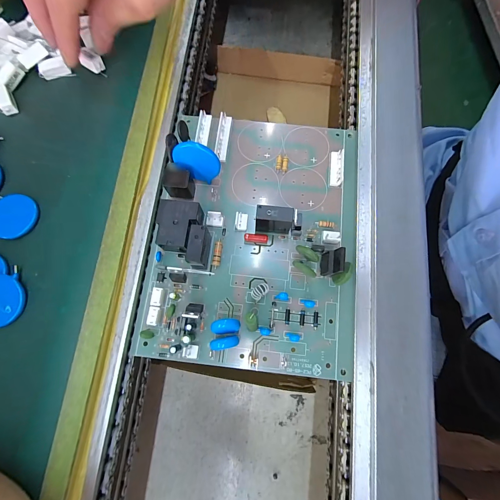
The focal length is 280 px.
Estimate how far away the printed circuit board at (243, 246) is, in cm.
19.0
